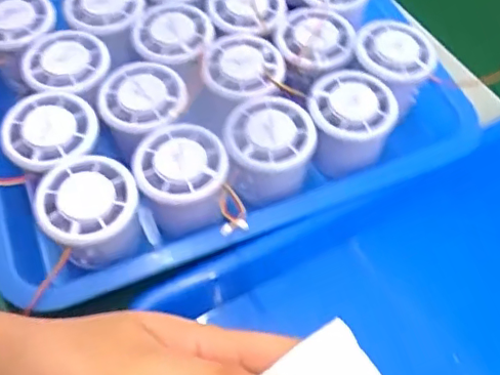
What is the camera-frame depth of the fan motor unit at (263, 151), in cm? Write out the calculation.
Opposite edges: (266, 96), (266, 205)
Actual size across the view ≈ 7.1 cm
Size in pixels = 205 - 96 = 109 px
Focal length ≈ 580 px
Depth = focal length × actual size / size in pixels = 580 × 7.1 / 109 = 37.8 cm
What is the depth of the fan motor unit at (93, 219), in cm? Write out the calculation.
Opposite edges: (86, 155), (86, 269)
Actual size across the view ≈ 6.8 cm
Size in pixels = 269 - 155 = 114 px
Depth = focal length × actual size / size in pixels = 580 × 6.8 / 114 = 34.6 cm
